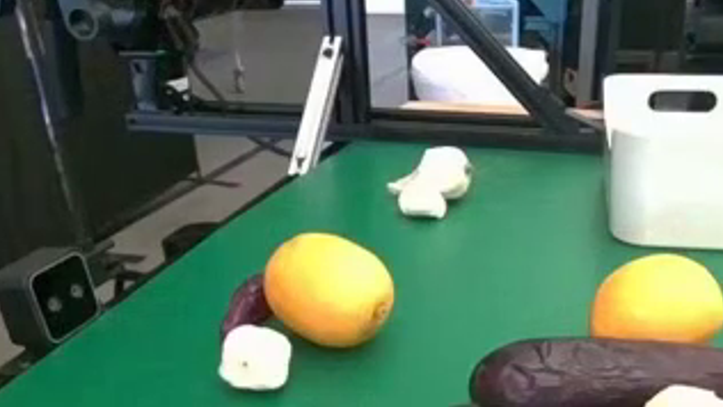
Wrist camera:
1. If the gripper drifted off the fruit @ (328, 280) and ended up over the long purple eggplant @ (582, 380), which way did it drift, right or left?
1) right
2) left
1) right
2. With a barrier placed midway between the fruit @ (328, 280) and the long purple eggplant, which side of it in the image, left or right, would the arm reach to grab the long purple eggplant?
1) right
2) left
1) right
